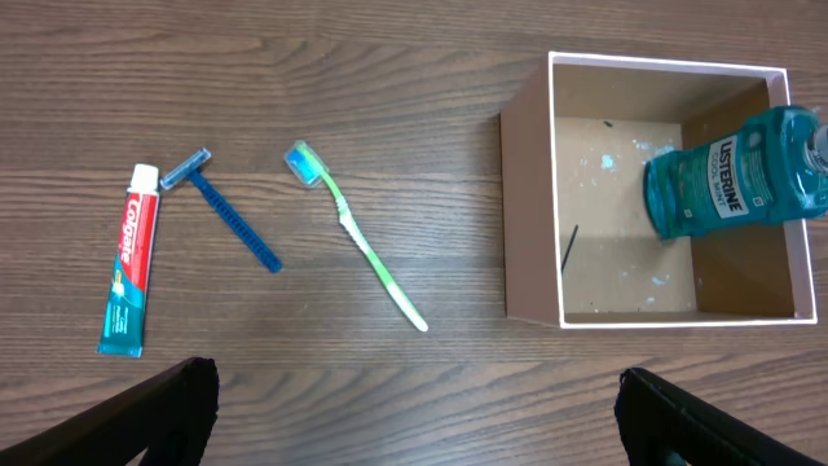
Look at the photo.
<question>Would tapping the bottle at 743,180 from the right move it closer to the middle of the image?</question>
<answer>Yes.</answer>
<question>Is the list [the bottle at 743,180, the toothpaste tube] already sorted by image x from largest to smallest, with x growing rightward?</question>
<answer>Yes.</answer>
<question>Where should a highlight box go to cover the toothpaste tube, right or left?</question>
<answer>Left.</answer>
